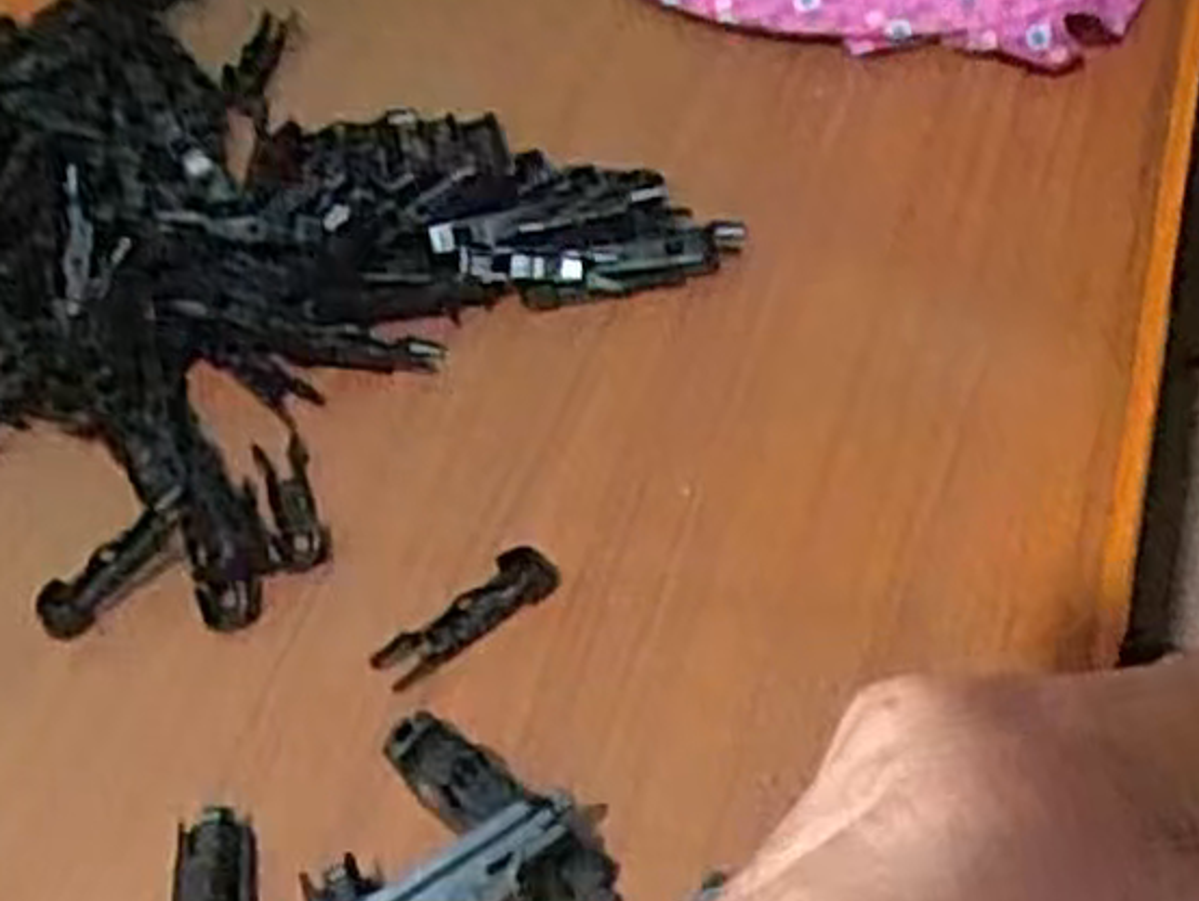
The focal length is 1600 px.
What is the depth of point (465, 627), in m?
0.46
